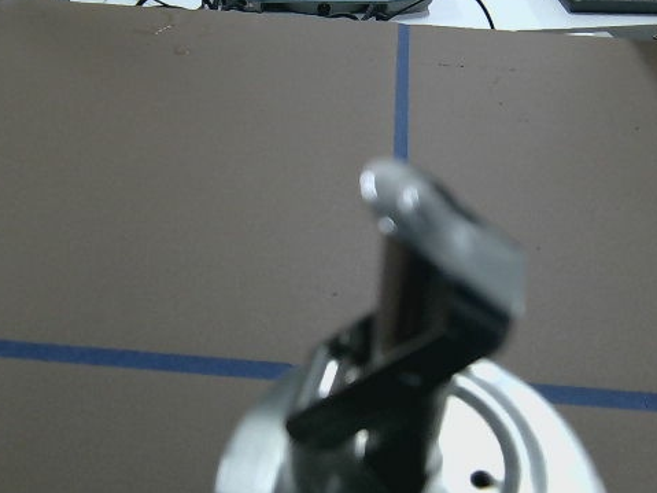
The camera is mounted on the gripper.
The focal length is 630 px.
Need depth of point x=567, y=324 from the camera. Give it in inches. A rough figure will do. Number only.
13

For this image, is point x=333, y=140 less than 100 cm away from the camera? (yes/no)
Yes

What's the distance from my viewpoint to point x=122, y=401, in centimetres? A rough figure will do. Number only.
28

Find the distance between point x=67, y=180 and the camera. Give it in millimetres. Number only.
399

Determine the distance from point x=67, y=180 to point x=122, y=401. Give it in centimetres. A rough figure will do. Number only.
18

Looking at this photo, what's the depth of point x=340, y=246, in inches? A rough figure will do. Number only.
14

